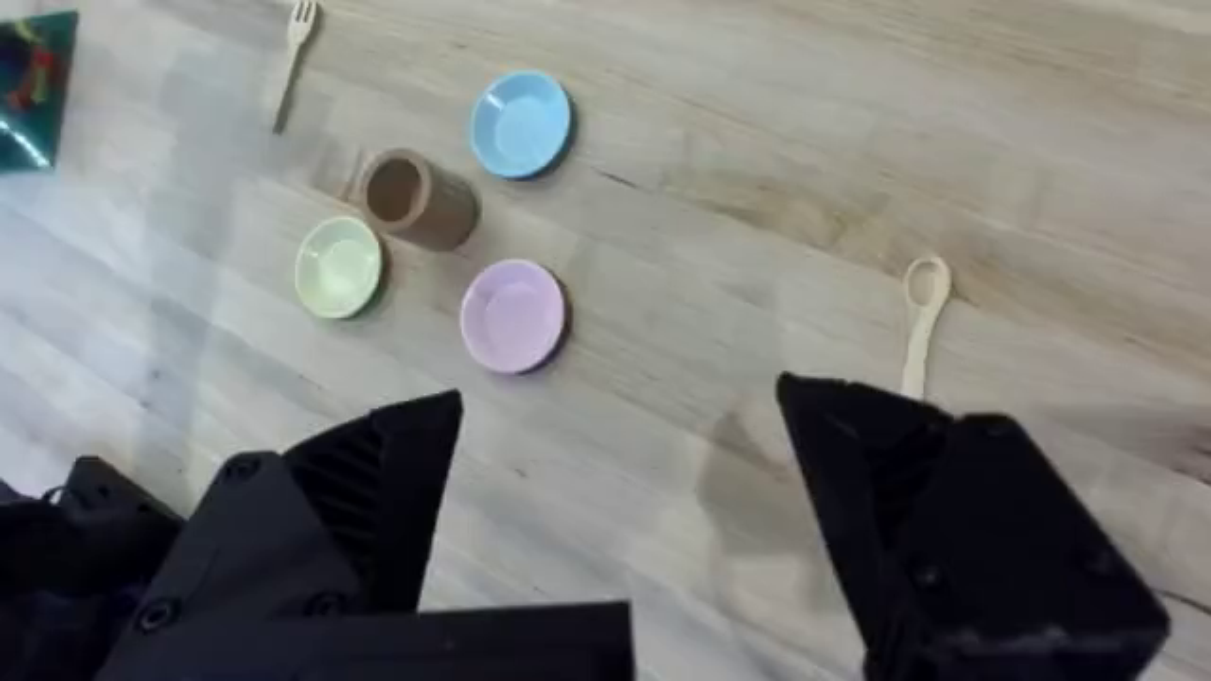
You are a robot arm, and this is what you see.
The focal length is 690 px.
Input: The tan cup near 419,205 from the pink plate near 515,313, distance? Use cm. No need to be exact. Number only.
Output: 10
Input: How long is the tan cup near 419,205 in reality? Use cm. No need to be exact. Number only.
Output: 8
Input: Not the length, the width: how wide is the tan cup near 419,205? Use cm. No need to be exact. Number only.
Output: 5
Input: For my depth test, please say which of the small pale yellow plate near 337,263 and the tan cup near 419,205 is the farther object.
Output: small pale yellow plate
